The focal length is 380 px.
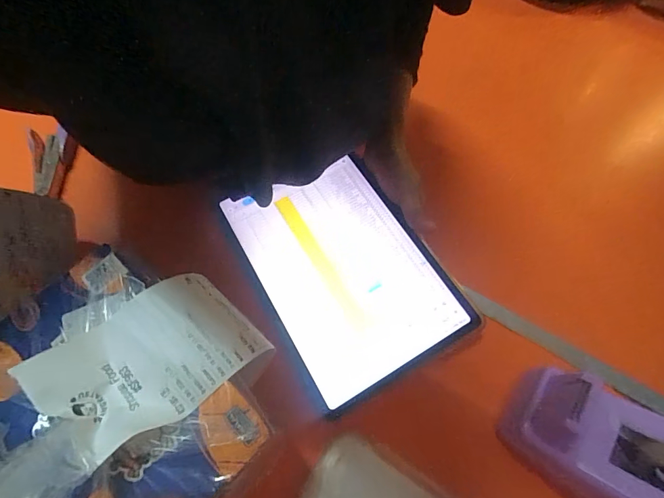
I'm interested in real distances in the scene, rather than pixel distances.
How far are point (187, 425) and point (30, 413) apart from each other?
0.09m

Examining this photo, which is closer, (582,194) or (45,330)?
(45,330)

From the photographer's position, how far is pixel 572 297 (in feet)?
2.55

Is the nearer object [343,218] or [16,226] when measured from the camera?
[16,226]

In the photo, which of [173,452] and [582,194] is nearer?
[173,452]

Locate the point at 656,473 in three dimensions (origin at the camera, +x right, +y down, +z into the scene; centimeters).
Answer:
(20.9, 14.5, 24.4)

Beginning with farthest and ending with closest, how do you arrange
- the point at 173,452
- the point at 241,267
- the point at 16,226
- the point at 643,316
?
the point at 643,316
the point at 241,267
the point at 16,226
the point at 173,452

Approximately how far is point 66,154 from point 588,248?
0.92m

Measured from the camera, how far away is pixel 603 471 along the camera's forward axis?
0.867 ft

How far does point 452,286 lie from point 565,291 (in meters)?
0.58

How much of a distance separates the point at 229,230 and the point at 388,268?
0.17 m

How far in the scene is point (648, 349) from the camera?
58.8cm

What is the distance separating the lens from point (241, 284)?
0.37m

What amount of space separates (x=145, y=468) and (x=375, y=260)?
0.24 meters

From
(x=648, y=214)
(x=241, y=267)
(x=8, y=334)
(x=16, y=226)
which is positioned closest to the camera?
(x=8, y=334)

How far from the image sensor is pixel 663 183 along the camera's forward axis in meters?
0.73

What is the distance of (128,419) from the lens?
217mm

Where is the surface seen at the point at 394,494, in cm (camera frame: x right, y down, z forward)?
(4.7, 18.1, 28.1)

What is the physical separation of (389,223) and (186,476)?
26.9 centimetres

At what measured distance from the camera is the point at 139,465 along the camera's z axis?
0.693 feet

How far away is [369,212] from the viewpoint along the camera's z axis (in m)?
0.39

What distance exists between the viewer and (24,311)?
24.8 centimetres

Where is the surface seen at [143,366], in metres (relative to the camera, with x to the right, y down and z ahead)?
(-0.113, 0.071, 0.230)
